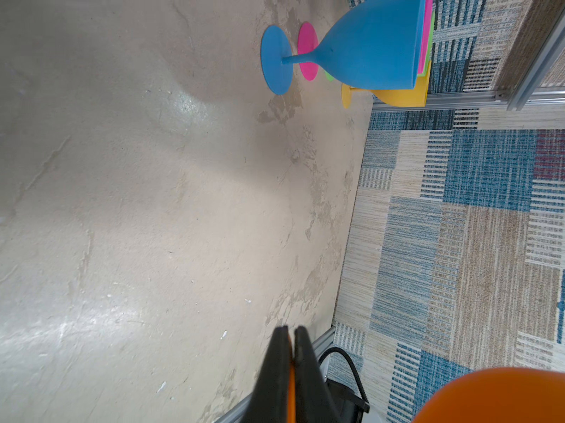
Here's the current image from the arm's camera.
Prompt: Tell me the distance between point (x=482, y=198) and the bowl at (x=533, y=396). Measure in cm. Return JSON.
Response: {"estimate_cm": 73.5}

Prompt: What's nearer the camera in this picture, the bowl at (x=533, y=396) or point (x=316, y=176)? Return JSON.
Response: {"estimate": "bowl at (x=533, y=396)"}

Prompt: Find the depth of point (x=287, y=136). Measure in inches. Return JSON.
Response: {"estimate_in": 14.1}

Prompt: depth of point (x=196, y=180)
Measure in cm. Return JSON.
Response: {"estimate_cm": 23.3}

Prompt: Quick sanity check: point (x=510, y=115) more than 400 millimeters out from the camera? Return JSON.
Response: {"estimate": true}

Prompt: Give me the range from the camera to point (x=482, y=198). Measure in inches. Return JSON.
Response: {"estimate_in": 25.4}

